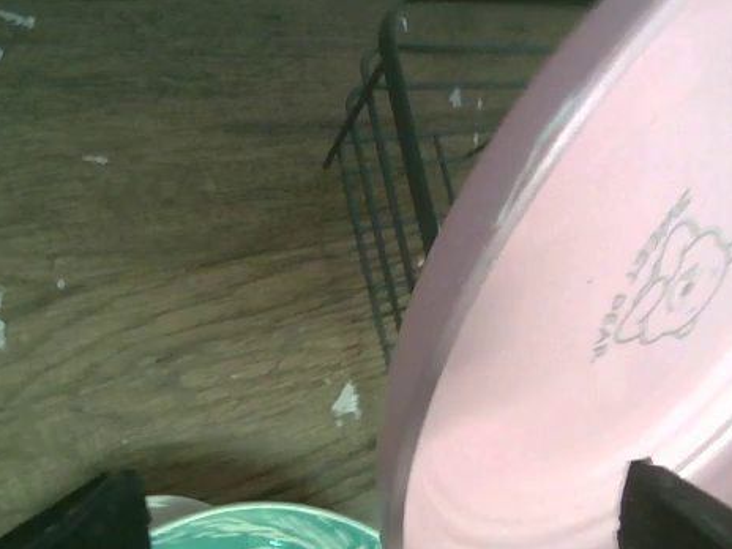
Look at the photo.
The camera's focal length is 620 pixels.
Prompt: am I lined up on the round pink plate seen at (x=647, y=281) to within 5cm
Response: Nope.

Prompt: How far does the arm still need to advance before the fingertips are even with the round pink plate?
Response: Approximately 6.8cm.

